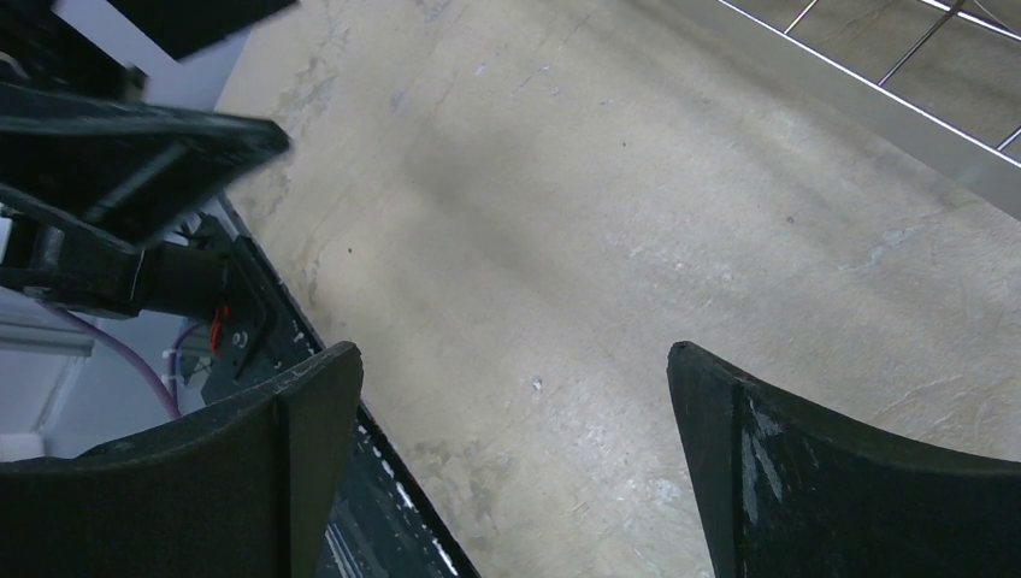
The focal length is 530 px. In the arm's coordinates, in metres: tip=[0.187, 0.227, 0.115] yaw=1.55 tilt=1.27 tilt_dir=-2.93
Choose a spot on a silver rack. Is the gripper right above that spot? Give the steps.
Silver rack: pixel (973, 161)
Where the gripper would land: (663, 387)
Offset right in the image ≈ 0.120 m
Offset up in the image ≈ 0.068 m
Image right, in the arm's axes = (cos(yaw), sin(yaw)) = (cos(1.55), sin(1.55)) = (0.021, 1.000)
Image up, in the arm's axes = (-sin(yaw), cos(yaw)) = (-1.000, 0.021)
Move = offset right × image right + offset up × image up = 0.120 × (0.021, 1.000) + 0.068 × (-1.000, 0.021) = (-0.065, 0.121) m
Target = tip + move = (0.187, 0.227) + (-0.065, 0.121) = (0.122, 0.348) m
Length of the move = √((-0.065)² + 0.121²) = 0.137 m
Lined up (within 0.02 m)? 0.137 ≥ 0.02, so no
